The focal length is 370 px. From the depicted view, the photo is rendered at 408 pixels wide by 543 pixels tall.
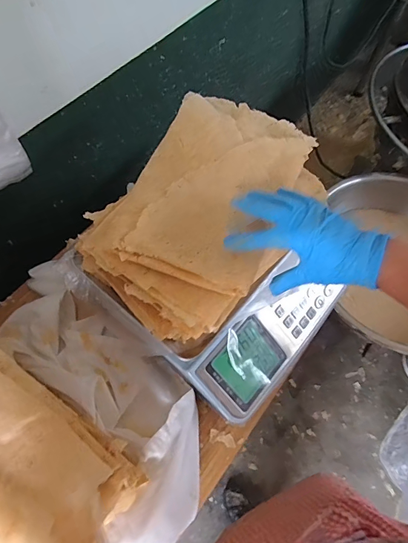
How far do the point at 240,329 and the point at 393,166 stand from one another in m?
1.099

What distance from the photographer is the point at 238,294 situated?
1.392ft

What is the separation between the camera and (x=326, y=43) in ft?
4.667

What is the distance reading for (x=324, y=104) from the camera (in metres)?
2.106

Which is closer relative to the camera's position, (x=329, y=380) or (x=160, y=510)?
(x=160, y=510)

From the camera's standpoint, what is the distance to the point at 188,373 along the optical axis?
51.1 cm

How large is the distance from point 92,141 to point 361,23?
158.4 centimetres

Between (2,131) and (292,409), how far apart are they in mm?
1165

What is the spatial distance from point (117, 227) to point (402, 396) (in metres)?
1.276

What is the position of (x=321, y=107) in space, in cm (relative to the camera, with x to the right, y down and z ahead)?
(65.5, -91.2, 207.9)

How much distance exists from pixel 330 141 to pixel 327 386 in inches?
48.81

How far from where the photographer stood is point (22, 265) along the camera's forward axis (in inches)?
27.58

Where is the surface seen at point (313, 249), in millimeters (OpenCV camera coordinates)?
(114, -23, 389)

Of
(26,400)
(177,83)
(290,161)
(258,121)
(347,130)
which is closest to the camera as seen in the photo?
(26,400)

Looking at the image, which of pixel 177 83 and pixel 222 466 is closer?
pixel 222 466

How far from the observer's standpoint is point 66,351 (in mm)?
584

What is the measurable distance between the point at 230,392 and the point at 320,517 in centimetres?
20.6

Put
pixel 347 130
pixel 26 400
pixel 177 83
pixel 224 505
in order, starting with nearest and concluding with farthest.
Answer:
pixel 26 400 → pixel 177 83 → pixel 224 505 → pixel 347 130

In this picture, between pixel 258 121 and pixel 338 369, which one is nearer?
pixel 258 121

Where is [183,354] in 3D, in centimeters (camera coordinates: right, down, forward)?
(-2.6, 10.7, 48.5)

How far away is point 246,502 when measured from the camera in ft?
3.602

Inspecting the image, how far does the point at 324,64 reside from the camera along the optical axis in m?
1.495

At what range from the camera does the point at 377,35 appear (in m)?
1.911
